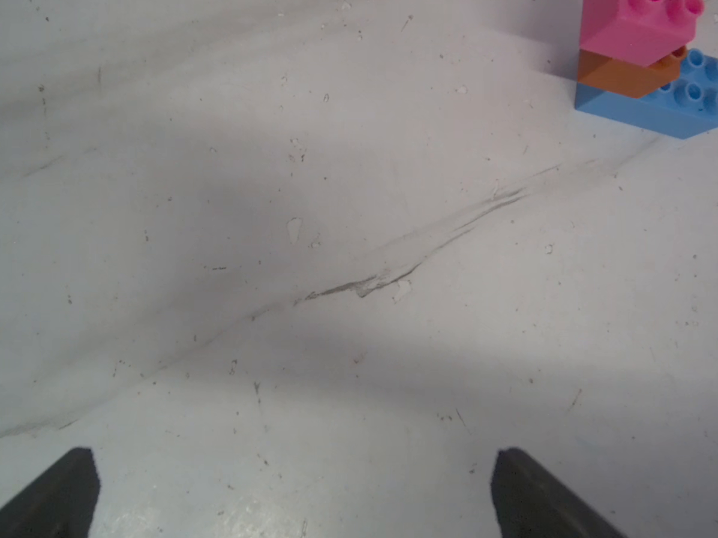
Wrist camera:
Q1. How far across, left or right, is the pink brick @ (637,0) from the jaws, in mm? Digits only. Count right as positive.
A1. 121

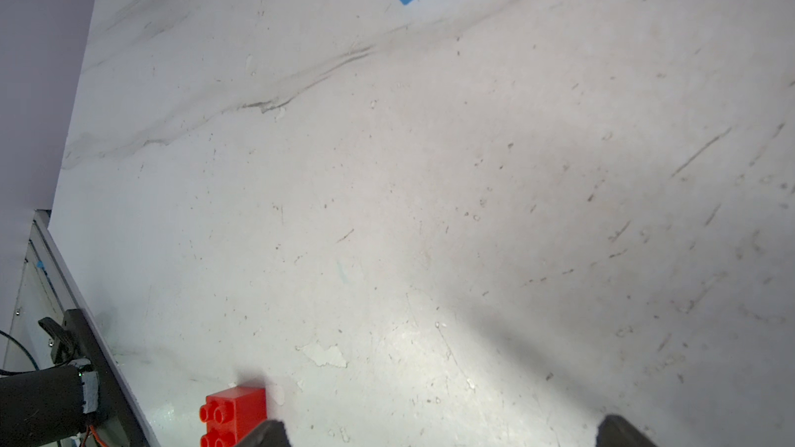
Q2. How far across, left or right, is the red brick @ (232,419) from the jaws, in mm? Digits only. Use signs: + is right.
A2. -121

